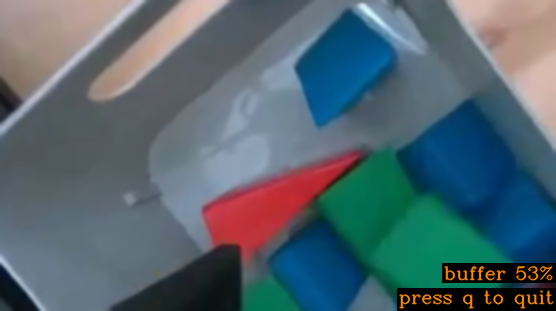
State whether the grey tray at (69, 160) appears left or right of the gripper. left
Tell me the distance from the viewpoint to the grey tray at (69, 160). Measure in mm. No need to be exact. 165
